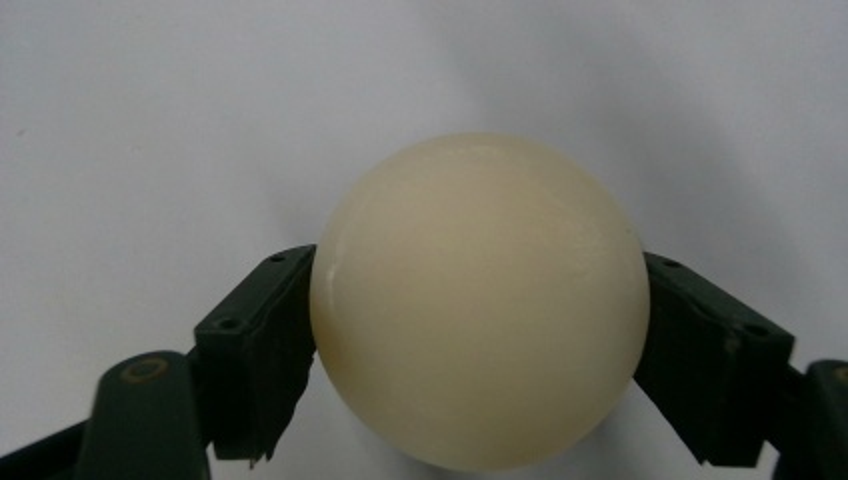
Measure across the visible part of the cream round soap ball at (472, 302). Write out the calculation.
Physical size ≈ 6.2 cm
Edges: (311, 302), (647, 302)
Apparent size = 647 - 311 = 336 px
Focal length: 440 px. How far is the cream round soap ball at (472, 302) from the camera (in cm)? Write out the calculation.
Depth = focal length * physical size / apparent size = 440 * 6.2 / 336 = 8.1 cm
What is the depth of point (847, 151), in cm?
10.6
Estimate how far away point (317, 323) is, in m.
0.08
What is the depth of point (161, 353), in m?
0.07
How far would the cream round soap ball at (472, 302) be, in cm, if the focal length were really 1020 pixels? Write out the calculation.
Depth = focal length * physical size / apparent size = 1020 * 6.2 / 336 = 18.8 cm
